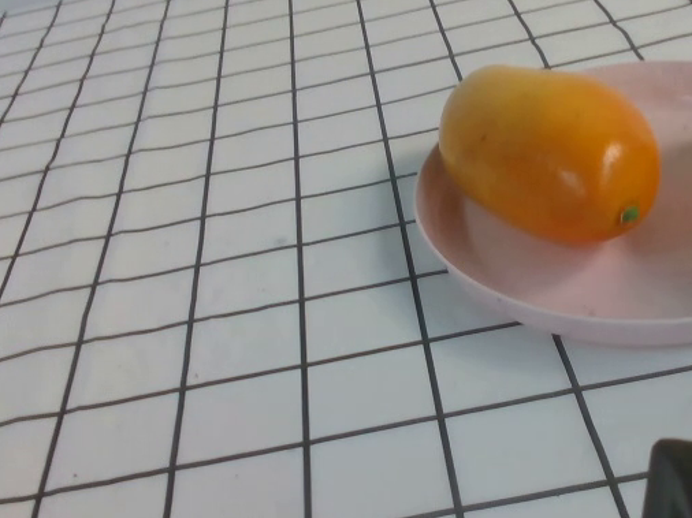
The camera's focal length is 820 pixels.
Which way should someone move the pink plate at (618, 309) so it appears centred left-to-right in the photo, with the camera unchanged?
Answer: Left
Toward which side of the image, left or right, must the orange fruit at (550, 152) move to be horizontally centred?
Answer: Left
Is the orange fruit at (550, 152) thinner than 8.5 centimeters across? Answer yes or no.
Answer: Yes
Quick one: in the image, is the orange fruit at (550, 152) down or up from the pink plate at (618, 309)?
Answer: Up
